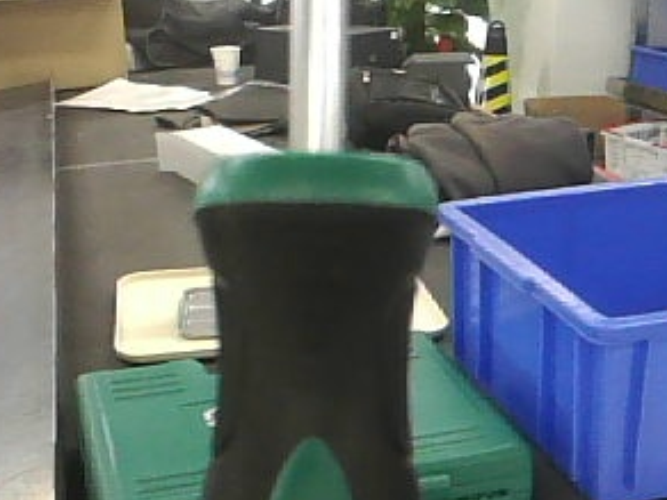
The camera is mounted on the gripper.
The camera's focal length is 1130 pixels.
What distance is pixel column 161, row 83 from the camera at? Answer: Estimated at 268.6 centimetres.
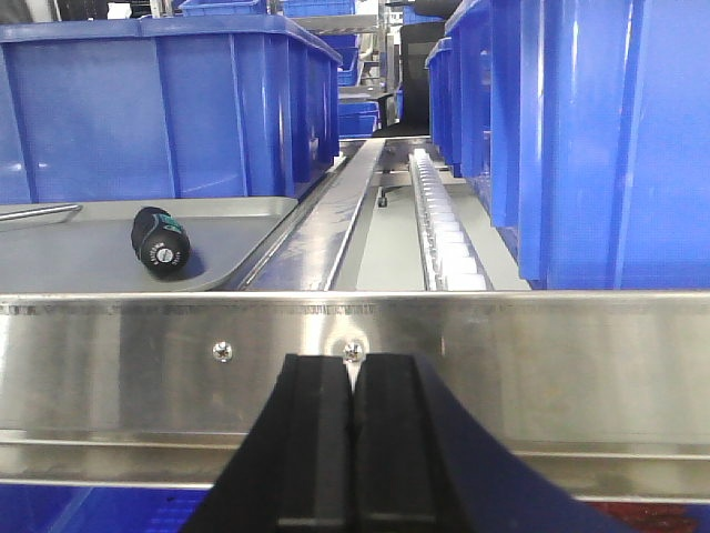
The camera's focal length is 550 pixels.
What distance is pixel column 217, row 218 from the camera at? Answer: Estimated at 46.3 centimetres.
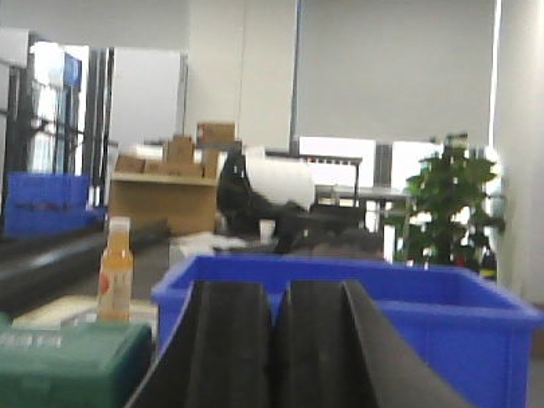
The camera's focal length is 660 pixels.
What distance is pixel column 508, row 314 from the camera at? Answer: Estimated at 79.2 centimetres.
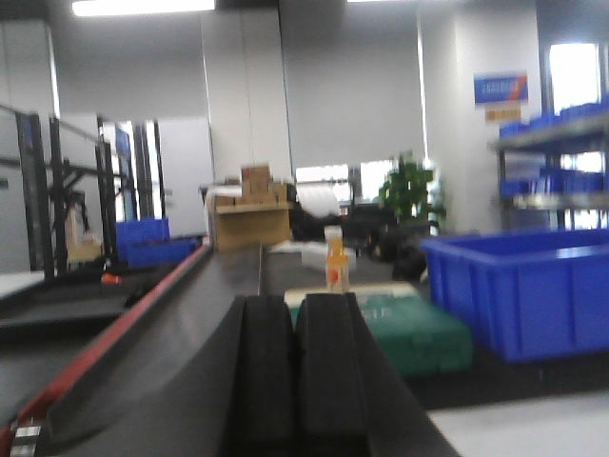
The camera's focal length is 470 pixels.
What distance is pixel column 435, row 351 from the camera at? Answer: Estimated at 79.1 centimetres.
